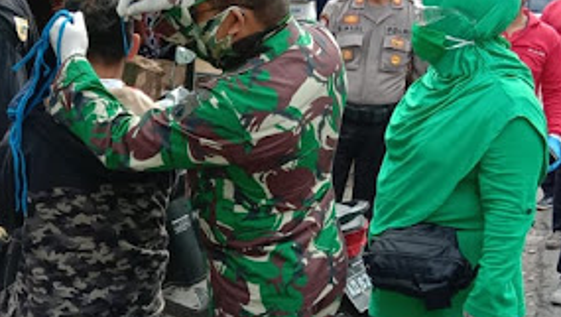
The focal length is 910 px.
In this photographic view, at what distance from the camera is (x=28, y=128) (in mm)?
2559

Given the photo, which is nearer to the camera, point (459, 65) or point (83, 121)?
point (83, 121)

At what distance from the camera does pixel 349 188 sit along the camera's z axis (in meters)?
7.79

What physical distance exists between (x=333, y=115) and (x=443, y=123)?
51 cm

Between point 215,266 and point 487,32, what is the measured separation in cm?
117

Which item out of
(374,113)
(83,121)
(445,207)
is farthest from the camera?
(374,113)

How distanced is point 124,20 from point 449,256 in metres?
1.23

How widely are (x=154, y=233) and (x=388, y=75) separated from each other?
3.14 metres

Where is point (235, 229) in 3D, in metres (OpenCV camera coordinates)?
(-0.13, 0.20, 2.52)

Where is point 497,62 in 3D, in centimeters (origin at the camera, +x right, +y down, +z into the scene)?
(70, -31, 302)

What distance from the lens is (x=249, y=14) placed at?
2442 mm

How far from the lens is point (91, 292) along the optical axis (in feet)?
8.48

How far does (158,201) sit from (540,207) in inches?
273

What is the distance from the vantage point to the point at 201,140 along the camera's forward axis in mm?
2316

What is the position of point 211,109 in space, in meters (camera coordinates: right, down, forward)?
(-0.18, -0.12, 2.31)

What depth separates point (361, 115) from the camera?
18.3 ft

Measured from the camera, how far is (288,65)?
2.43 m

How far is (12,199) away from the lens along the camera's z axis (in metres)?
2.64

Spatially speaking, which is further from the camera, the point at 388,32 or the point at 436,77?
the point at 388,32

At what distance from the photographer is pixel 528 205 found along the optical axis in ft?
9.43

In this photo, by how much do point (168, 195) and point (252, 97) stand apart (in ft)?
1.77

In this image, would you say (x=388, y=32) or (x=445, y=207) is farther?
(x=388, y=32)

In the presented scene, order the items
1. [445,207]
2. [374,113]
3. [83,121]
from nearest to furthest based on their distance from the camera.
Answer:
[83,121] < [445,207] < [374,113]
